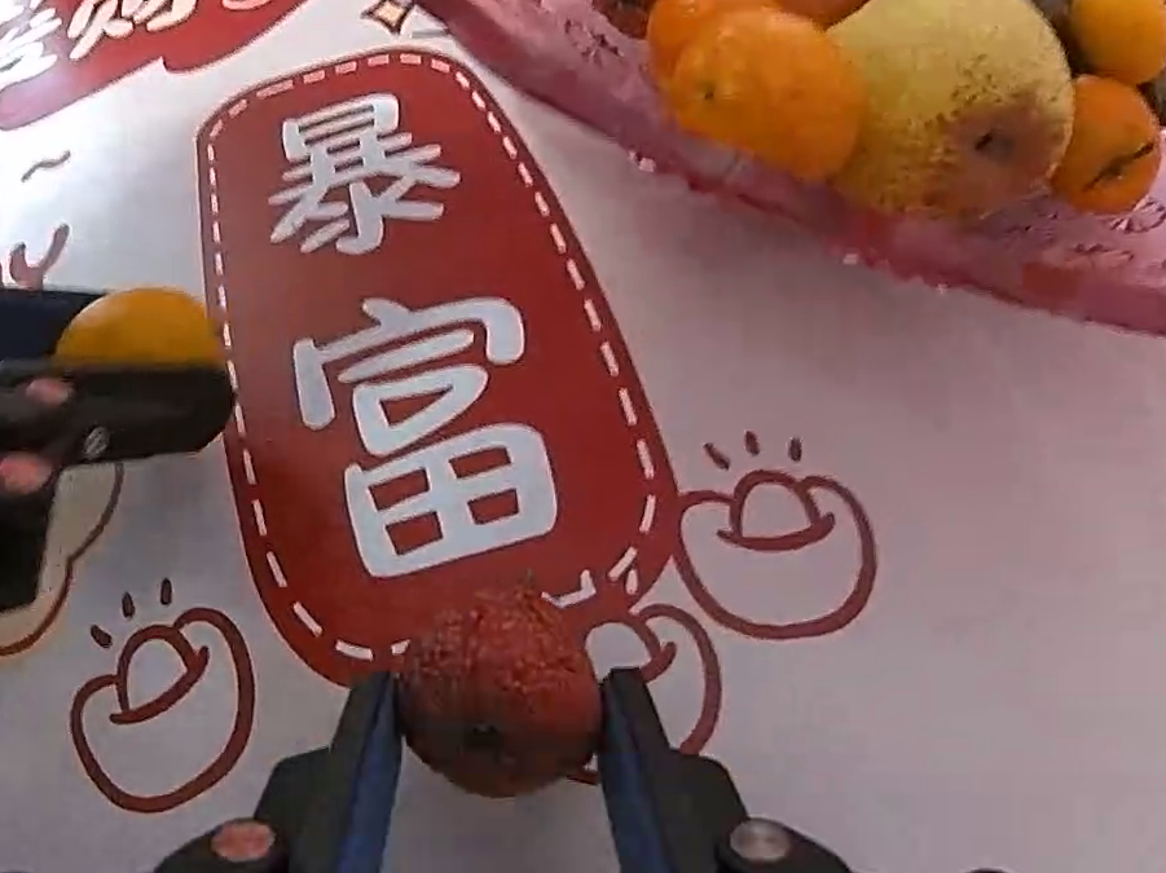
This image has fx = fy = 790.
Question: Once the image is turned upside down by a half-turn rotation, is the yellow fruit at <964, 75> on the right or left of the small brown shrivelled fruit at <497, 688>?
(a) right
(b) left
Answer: b

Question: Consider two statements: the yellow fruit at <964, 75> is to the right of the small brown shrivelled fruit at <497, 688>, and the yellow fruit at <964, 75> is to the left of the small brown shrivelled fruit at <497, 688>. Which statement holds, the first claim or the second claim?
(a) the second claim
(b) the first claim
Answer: b

